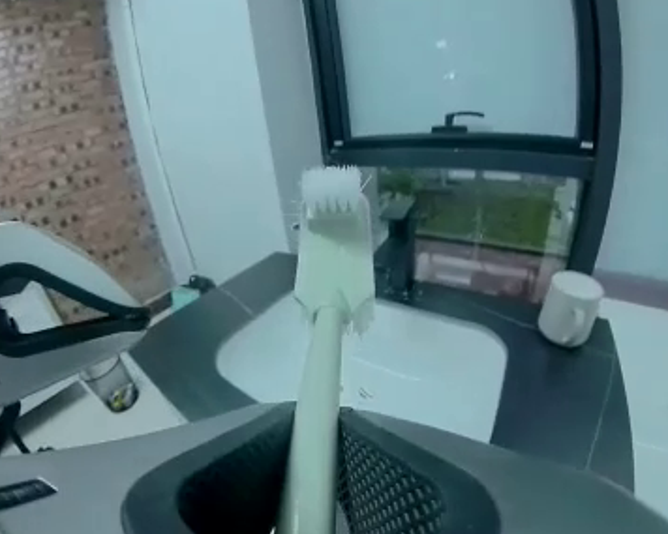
Determine the distance from the spot at pixel (83, 227) to the spot at pixel (68, 182). Give it in meters. Answer: I'd say 0.52m.
Compute the depth of the spot at pixel (411, 96) in camera coordinates. Give it in meters. Answer: About 0.97m from the camera.
how far apart the spot at pixel (411, 96) and the spot at pixel (139, 323)
Give it in meters. Answer: I'd say 1.15m.
Which one is deeper in the image, the spot at pixel (145, 252) or the spot at pixel (364, 100)? Answer: The spot at pixel (145, 252) sits farther back.
Which one is more in the foreground, the spot at pixel (68, 182) or the spot at pixel (147, 250)? Answer: That's the spot at pixel (68, 182).
Please compute the straight-line distance between the spot at pixel (147, 250) and the spot at pixel (145, 252). Give it in meters. Answer: Estimated: 0.03m.
Tell me the distance from the viewpoint to the spot at pixel (139, 323). Give it in meters. Answer: The spot at pixel (139, 323) sits about 0.14m away.
